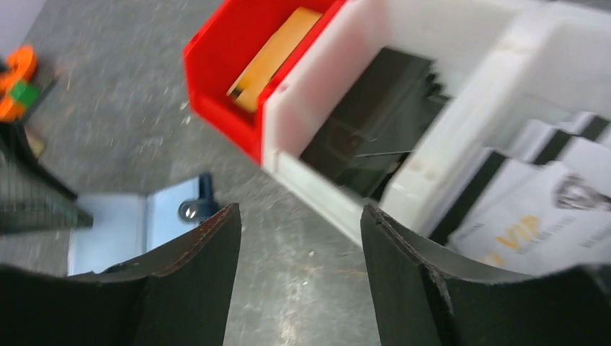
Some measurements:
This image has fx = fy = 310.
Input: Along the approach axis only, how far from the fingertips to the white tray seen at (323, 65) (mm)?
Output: about 135 mm
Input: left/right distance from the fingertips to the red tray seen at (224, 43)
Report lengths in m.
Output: left by 0.077 m
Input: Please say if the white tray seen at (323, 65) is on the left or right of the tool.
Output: right
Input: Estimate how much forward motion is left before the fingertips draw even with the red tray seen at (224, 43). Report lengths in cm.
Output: about 21.1 cm
